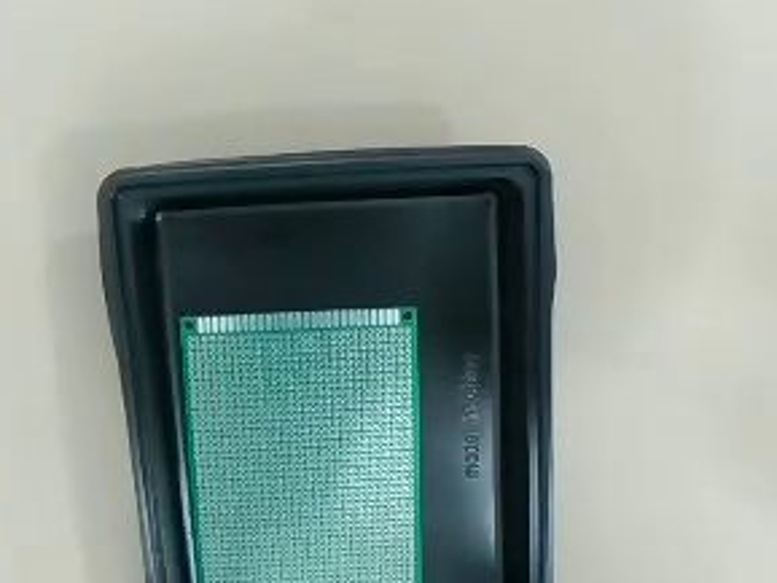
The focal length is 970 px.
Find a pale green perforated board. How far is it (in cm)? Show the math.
Pixel: (302, 401)
Edge pixels: (193, 482), (419, 471)
Size in the image = √((419 − 193)² + (482 − 471)²) = 226 px
Physical size ≈ 7.8 cm
Depth = focal length × physical size / size in the image = 970 × 7.8 / 226 = 33.5 cm
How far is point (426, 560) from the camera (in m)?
0.341
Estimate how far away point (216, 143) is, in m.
0.309
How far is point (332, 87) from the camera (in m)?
0.306
